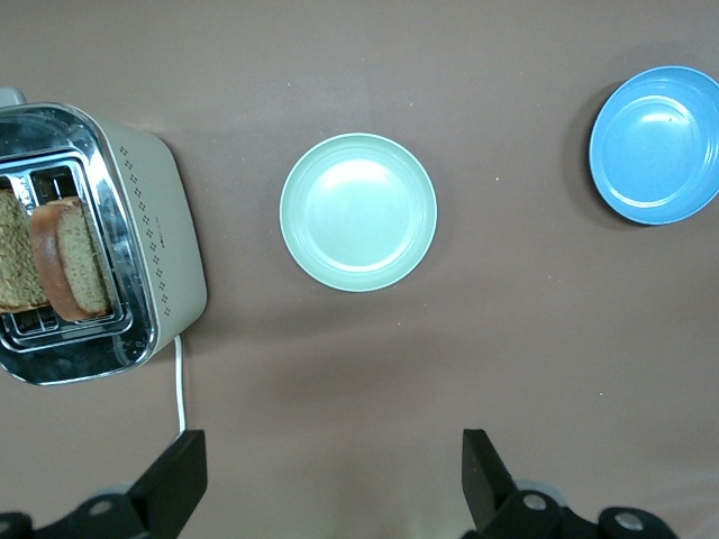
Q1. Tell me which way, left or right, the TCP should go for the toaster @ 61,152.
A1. left

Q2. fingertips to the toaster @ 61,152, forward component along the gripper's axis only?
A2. about 217 millimeters

